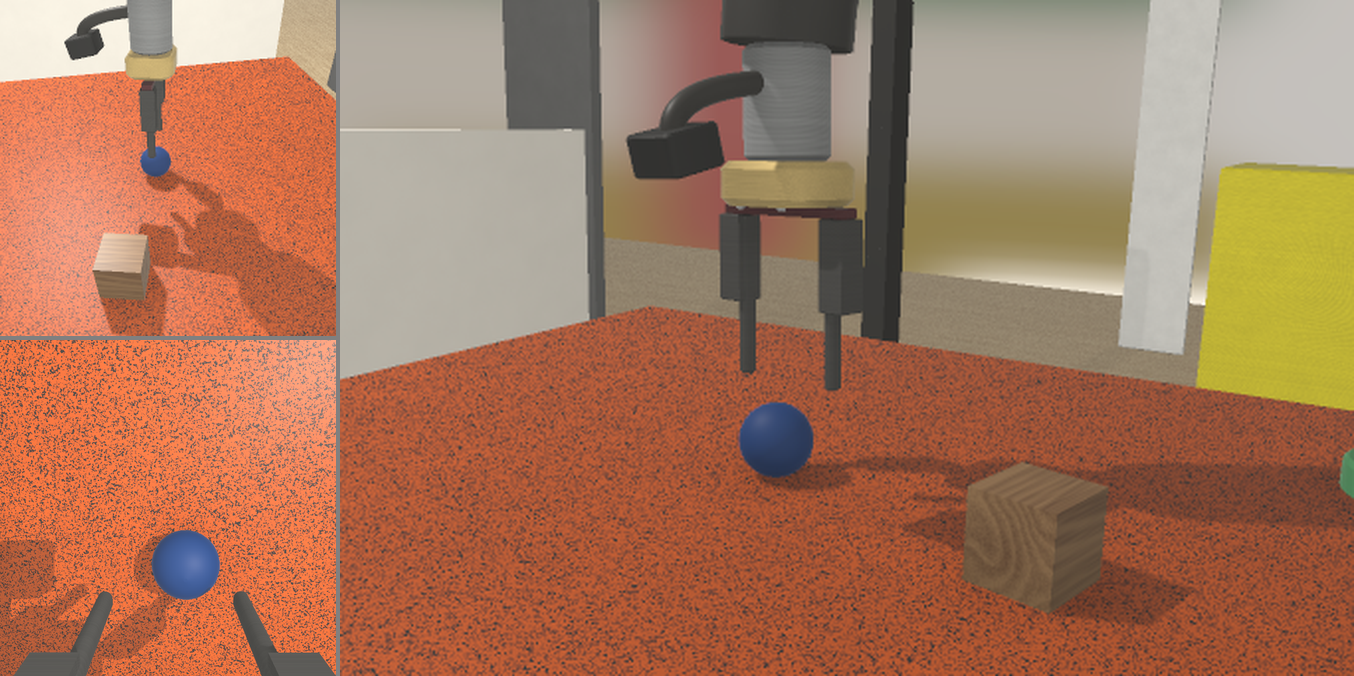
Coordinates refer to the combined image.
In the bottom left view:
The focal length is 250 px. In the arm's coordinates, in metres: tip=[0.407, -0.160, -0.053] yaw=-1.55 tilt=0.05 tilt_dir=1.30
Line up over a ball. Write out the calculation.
Ball: at (185, 564)
Spot straight below the gripper: (174, 583)
Gap right in the image ≈ 0.007 m
Gap up in the image ≈ 0.012 m
Image right, in the arm's axes = (cos(yaw), sin(yaw)) = (cos(-1.55), sin(-1.55)) = (0.021, -1.000)
Image up, in the arm's axes = (-sin(yaw), cos(yaw)) = (1.000, 0.021)
Move = gap right * image right + gap up * image up = 0.007 * (0.021, -1.000) + 0.012 * (1.000, 0.021) = (0.012, -0.007) m
Target = tip + move = (0.407, -0.160) + (0.012, -0.007) = (0.419, -0.167) m
Distance to move = sqrt(0.012^2 + (-0.007)^2) = 0.014 m
Lined up to begin with (within 0.02 m)? 0.014 < 0.02, so yes
